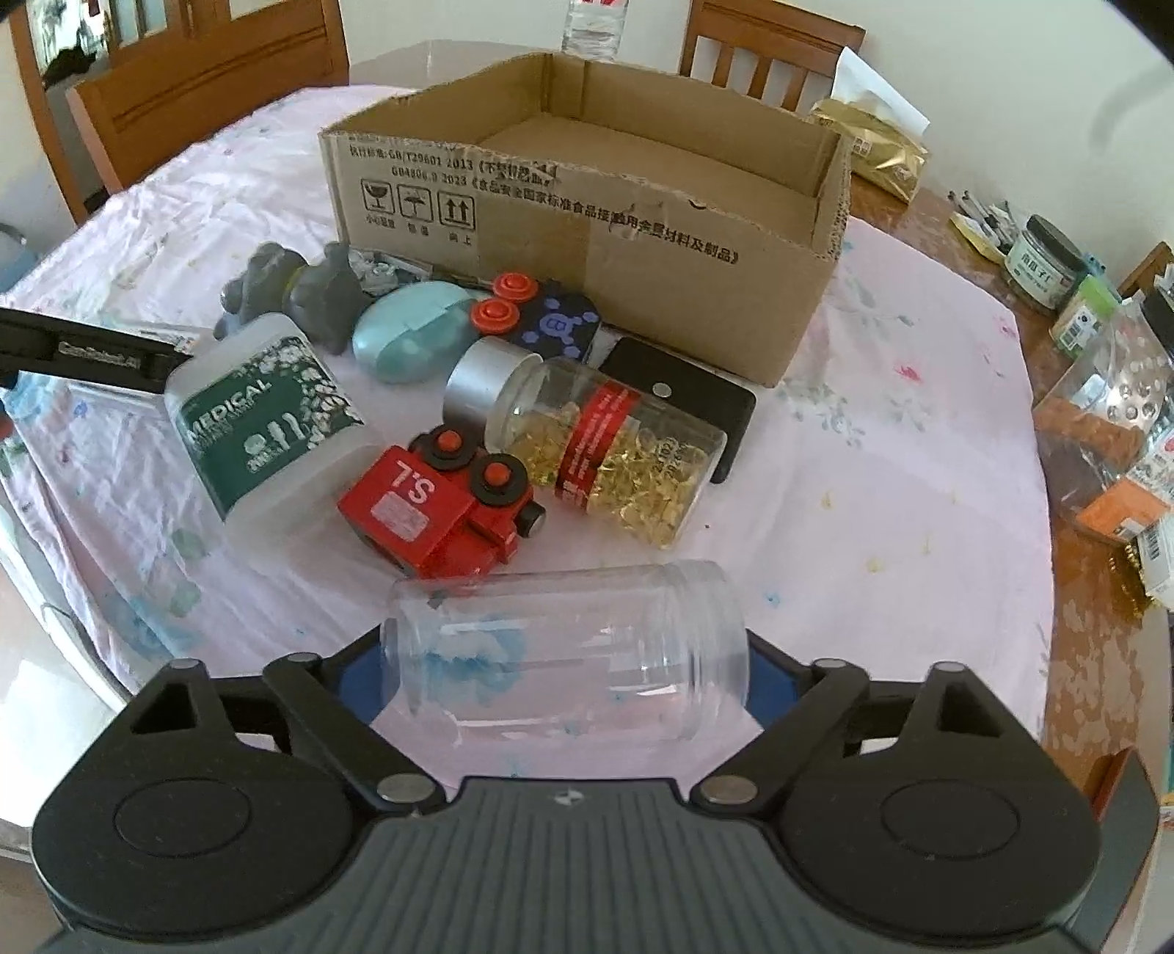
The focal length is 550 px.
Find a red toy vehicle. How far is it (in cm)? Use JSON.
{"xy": [446, 508], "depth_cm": 16.5}
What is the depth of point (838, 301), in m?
0.288
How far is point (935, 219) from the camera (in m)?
0.411
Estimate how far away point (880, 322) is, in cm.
28.4
